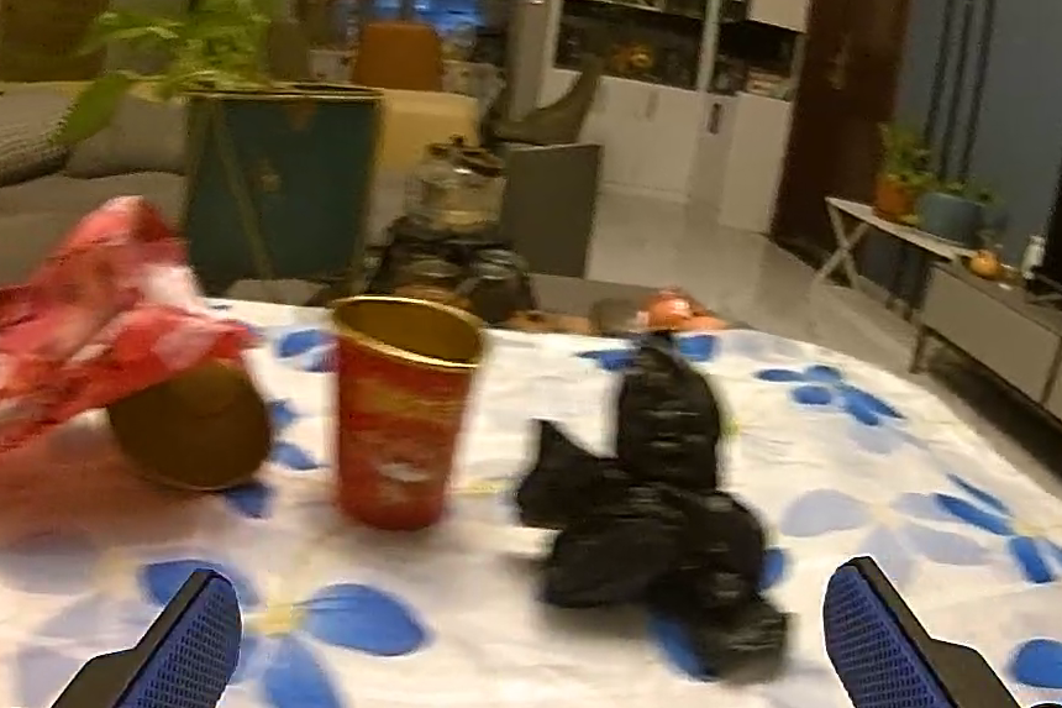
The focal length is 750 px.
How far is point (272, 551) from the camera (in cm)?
26.7
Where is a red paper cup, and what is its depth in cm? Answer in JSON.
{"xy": [394, 361], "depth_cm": 26.7}
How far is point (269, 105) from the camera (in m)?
0.523
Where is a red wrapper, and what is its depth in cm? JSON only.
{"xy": [112, 316], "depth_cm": 22.9}
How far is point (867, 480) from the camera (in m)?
0.337
